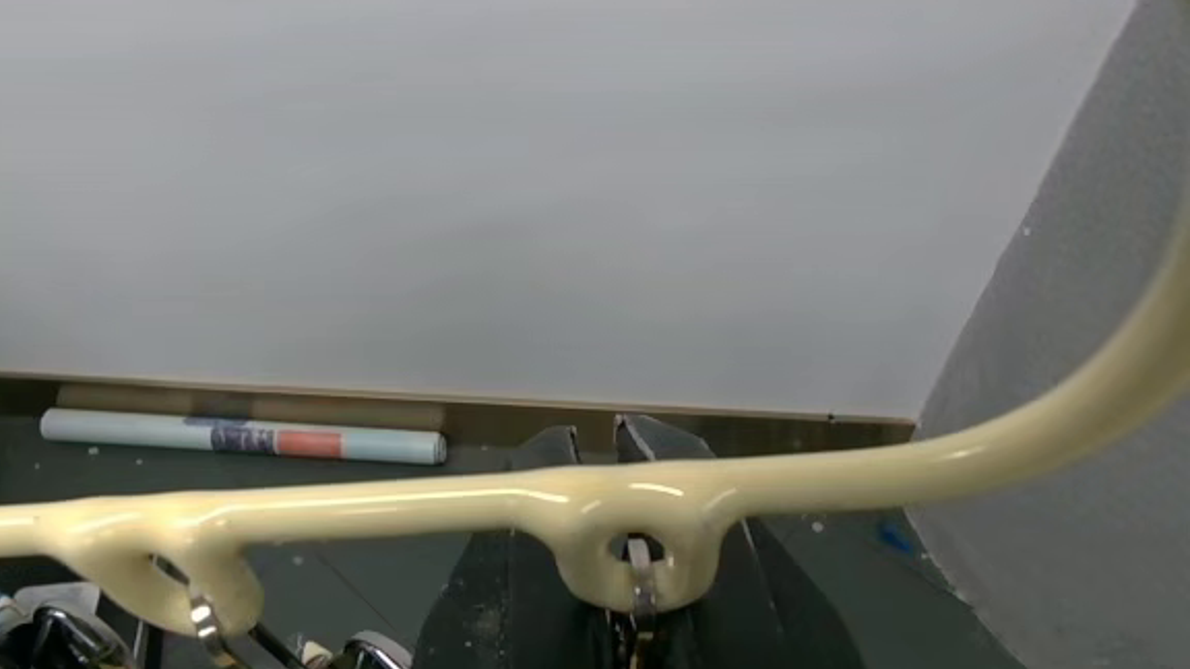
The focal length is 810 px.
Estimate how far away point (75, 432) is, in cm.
113.5
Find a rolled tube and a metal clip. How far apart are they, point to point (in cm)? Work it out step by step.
Rolled tube: at (242, 436), depth ≈ 110.5 cm
Metal clip: at (637, 585), depth ≈ 6.6 cm
Difference across the image ≈ 41.5 cm
Depth difference = 110.5 - 6.6 = 103.9 cm
Total distance = √(difference across the image² + depth difference²) = √(41.5² + 103.9²) = 111.9 cm
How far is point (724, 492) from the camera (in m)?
0.064
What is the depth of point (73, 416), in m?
1.146
